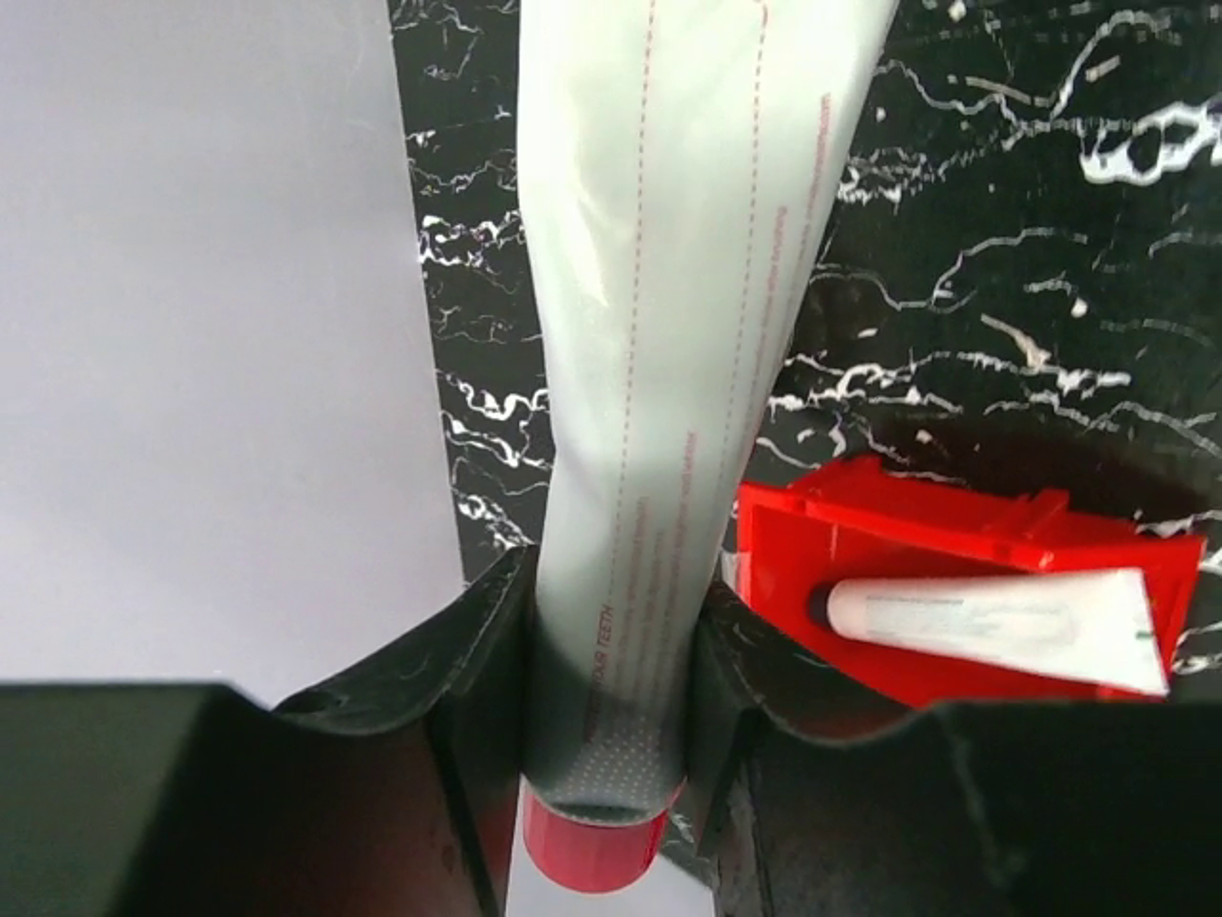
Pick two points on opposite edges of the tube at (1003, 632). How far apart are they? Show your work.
True size ≈ 15.0 cm
Edge pixels: (835, 632), (1152, 632)
Apparent size = 1152 − 835 = 317 px
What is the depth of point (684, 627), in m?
0.10
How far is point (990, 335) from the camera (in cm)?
33.9
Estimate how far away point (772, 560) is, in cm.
38.6
